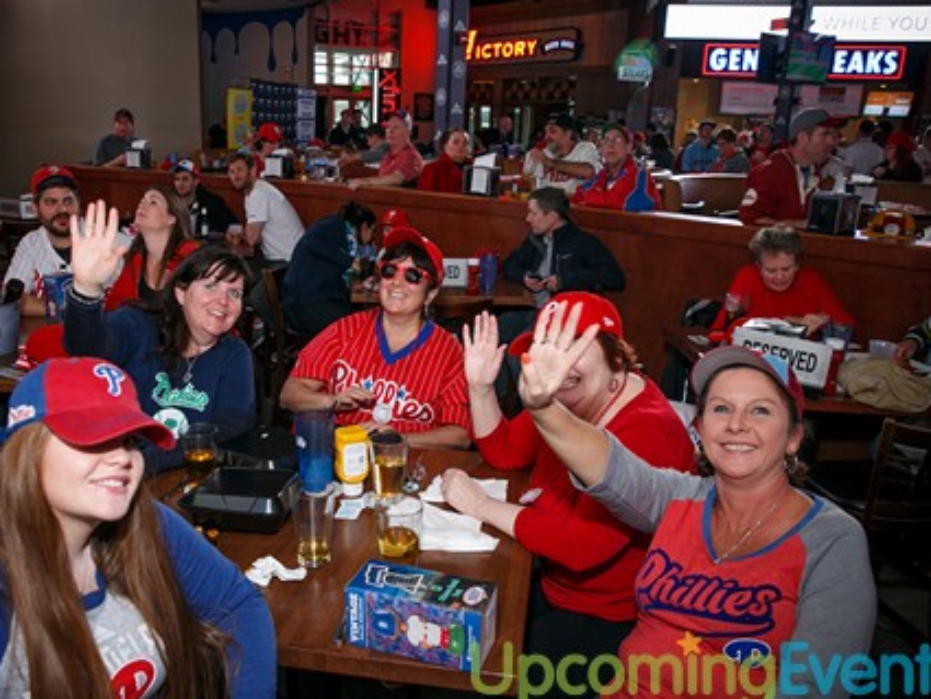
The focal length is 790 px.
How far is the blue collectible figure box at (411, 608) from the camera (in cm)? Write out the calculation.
Opposite edges: (344, 597), (495, 631)
Real size ≈ 33.1 cm
Size in the image = √((495 − 344)² + (631 − 597)²) = 155 px
Distance from the camera = focal length × real size ÷ size in the image = 790 × 33.1 ÷ 155 = 168.7 cm
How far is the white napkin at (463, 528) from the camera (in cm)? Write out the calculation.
Opposite edges: (419, 528), (499, 539)
Real size ≈ 21.6 cm
Size in the image = √((499 − 419)² + (539 − 528)²) = 81 px
Distance from the camera = focal length × real size ÷ size in the image = 790 × 21.6 ÷ 81 = 210.7 cm
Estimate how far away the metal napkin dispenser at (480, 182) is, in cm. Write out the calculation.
Opposite edges: (464, 181), (499, 181)
Real size ≈ 31.1 cm
Size in the image = 499 − 464 = 35 px
Distance from the camera = focal length × real size ÷ size in the image = 790 × 31.1 ÷ 35 = 702.0 cm
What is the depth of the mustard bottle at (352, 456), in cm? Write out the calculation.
Opposite edges: (352, 425), (352, 496)
Real size ≈ 21.0 cm
Size in the image = 496 − 425 = 71 px
Distance from the camera = focal length × real size ÷ size in the image = 790 × 21.0 ÷ 71 = 233.7 cm
